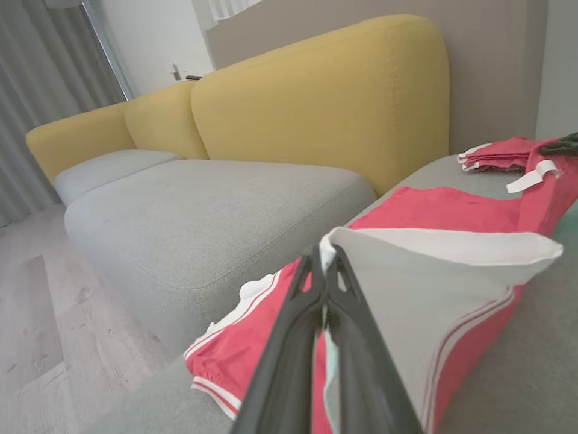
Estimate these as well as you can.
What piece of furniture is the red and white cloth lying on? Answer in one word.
Sofa
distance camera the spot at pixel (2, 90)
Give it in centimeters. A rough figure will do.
250
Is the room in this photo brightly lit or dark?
The room is fairly bright, with soft, even light.
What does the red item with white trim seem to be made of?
It seems to be made of fabric.
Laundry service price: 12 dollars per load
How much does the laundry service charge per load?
The laundry service charges 12 dollars per load.
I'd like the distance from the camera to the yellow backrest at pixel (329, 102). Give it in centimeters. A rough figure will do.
80
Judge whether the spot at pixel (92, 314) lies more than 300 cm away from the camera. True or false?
False
